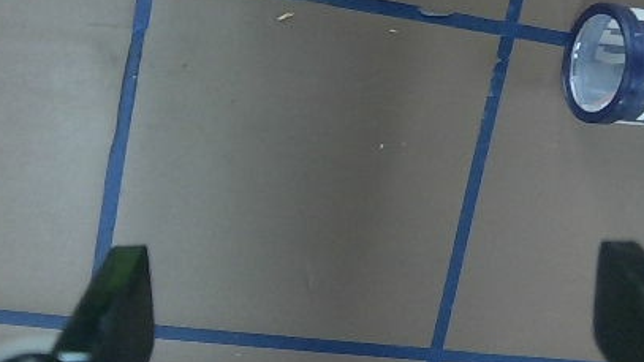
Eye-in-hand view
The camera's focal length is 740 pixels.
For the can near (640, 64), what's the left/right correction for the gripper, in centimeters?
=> right by 17.1 cm
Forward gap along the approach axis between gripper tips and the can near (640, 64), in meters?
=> 0.286 m
